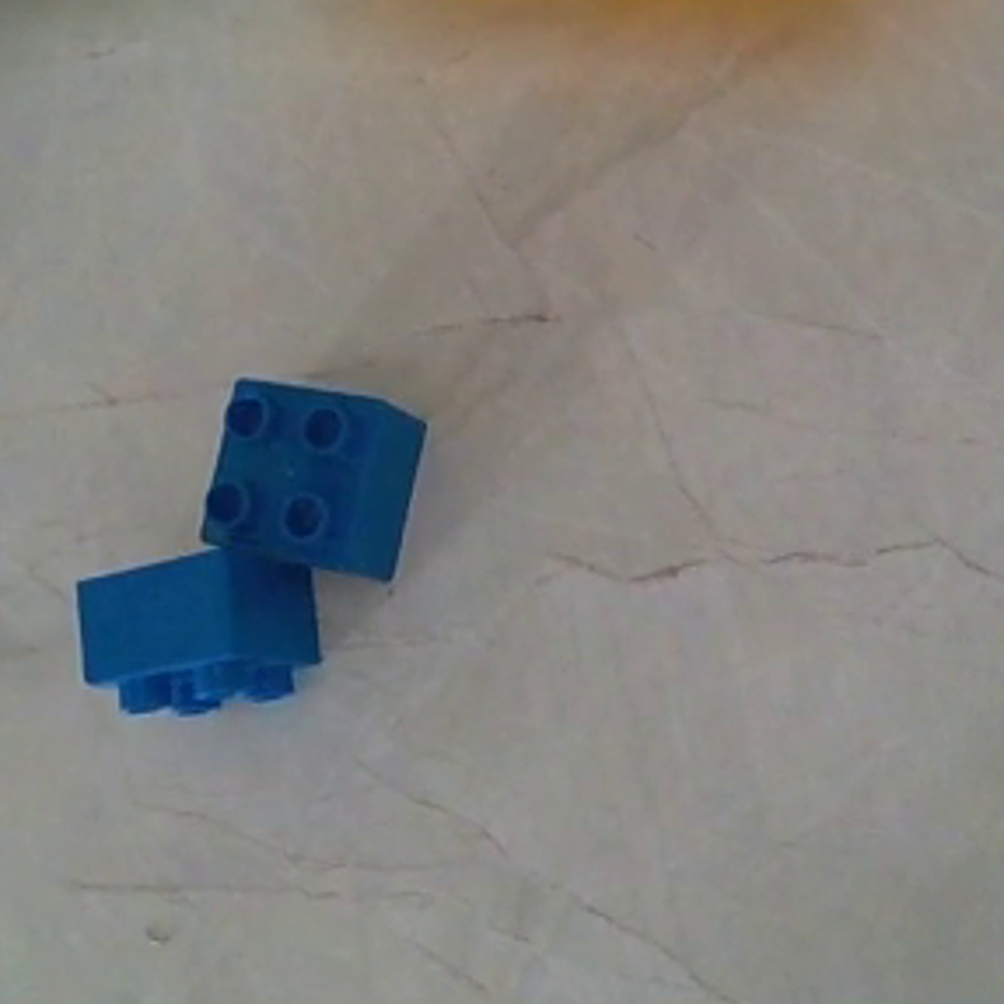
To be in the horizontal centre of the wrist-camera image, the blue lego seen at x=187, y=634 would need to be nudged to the right.
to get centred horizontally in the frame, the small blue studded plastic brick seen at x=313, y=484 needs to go right.
